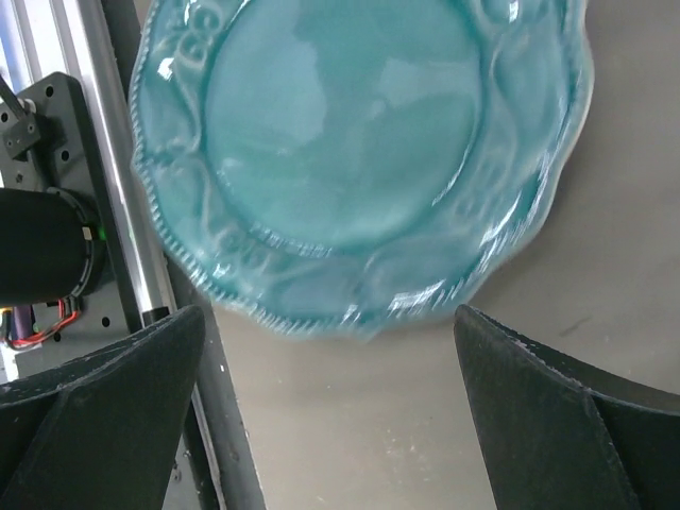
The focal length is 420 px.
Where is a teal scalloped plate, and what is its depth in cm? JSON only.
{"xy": [345, 158], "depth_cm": 19.0}
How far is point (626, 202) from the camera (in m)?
0.162
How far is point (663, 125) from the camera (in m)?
0.157
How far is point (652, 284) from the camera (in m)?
0.161
